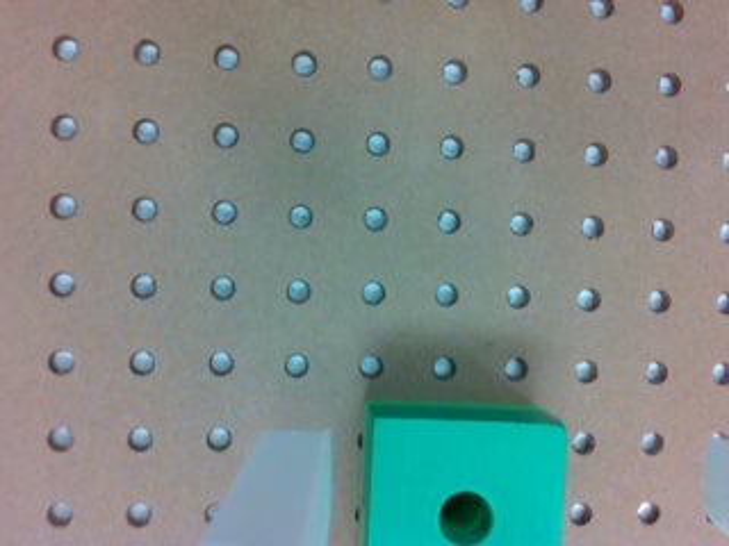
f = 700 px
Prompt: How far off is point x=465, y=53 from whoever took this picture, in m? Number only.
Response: 0.237

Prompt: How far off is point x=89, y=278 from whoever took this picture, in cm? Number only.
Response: 22.8

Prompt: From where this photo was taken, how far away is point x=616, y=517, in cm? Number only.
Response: 25.0

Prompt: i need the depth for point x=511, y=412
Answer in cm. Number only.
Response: 22.8

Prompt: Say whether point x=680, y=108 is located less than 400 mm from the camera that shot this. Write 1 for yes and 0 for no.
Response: 1

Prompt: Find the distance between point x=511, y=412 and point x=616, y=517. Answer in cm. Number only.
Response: 6.2

